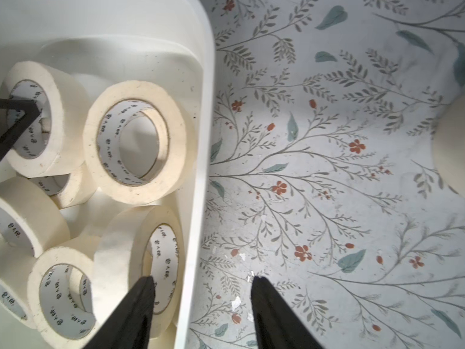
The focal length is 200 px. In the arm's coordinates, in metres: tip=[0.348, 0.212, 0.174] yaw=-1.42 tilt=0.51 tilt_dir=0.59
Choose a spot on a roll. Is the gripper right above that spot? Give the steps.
Roll: pixel (130, 99)
Where the gripper would land: (236, 215)
Error right in the image ~ -0.100 m
Error up in the image ~ 0.117 m
Image right, in the arm's axes = (cos(yaw), sin(yaw)) = (cos(-1.42), sin(-1.42)) = (0.150, -0.989)
Image up, in the arm's axes = (-sin(yaw), cos(yaw)) = (0.989, 0.150)
Move = error right * image right + error up * image up = -0.100 * (0.150, -0.989) + 0.117 * (0.989, 0.150) = (0.101, 0.116) m
New position = tip + move = (0.348, 0.212) + (0.101, 0.116) = (0.449, 0.328) m
Length of the move = sqrt(0.101**2 + 0.116**2) = 0.154 m
Lined up (within 0.02 m)? 0.154 >= 0.02, so no
